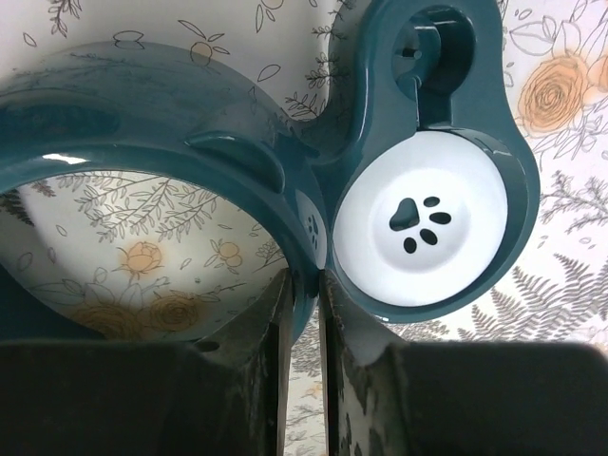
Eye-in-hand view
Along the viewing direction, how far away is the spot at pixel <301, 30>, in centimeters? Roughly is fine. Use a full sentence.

From the viewpoint of this photo, the spot at pixel <301, 30> is 16 centimeters away.

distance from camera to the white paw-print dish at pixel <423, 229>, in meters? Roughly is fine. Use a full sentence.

The distance from the camera to the white paw-print dish at pixel <423, 229> is 0.18 meters.

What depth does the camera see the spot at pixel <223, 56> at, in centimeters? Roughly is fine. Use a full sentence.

Along the camera's viewing axis, the spot at pixel <223, 56> is 16 centimeters out.

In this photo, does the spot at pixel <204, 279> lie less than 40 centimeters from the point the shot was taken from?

yes

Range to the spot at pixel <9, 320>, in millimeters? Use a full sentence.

Relative to the camera, the spot at pixel <9, 320> sits at a depth of 173 millimeters.

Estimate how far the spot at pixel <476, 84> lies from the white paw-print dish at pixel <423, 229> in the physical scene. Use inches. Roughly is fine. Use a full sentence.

The distance from the white paw-print dish at pixel <423, 229> to the spot at pixel <476, 84> is 3 inches.

